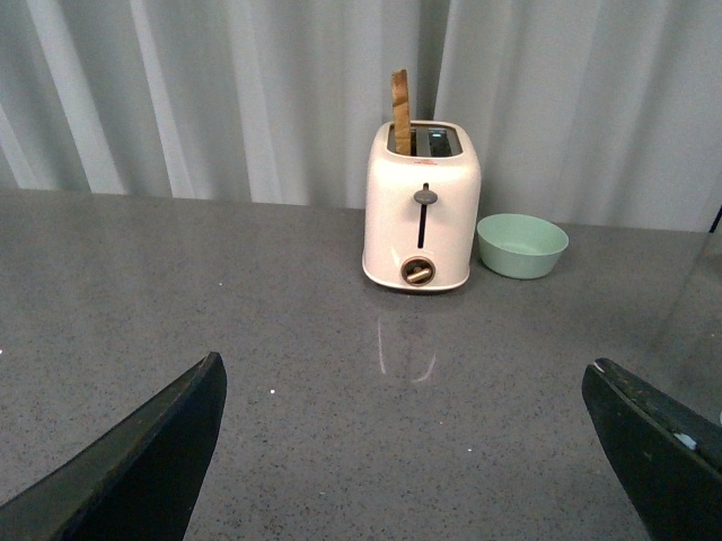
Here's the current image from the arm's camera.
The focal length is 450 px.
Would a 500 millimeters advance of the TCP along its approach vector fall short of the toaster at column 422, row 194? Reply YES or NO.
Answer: NO
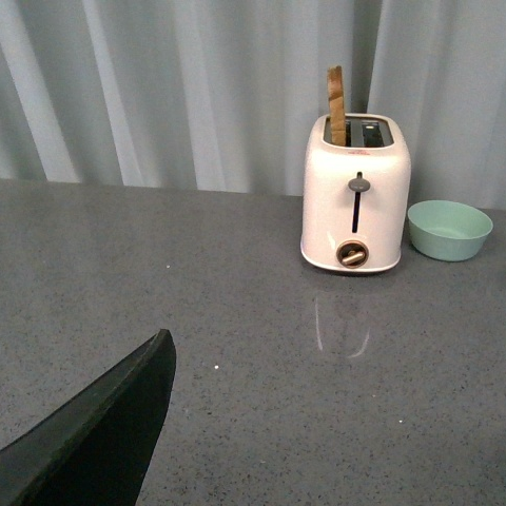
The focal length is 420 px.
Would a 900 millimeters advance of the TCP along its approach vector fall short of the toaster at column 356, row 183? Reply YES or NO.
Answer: NO
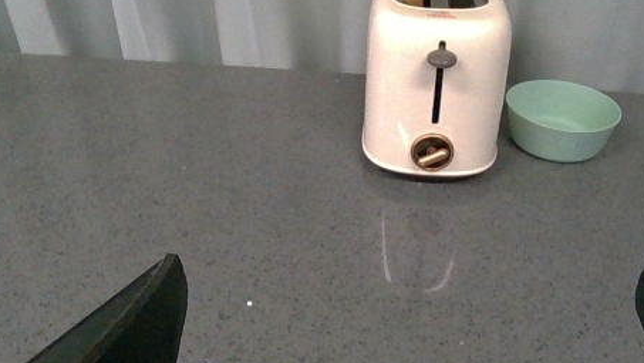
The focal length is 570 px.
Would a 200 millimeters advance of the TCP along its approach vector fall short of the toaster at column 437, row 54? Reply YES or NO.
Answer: YES
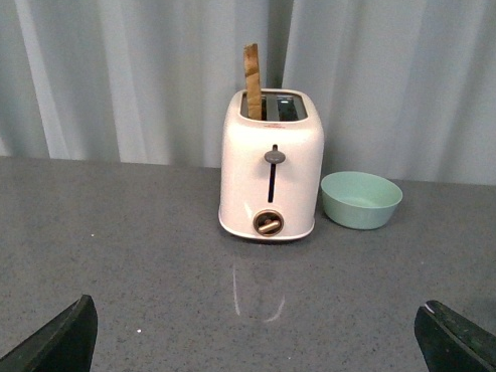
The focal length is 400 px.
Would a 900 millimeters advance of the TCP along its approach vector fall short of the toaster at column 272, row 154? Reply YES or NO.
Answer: NO
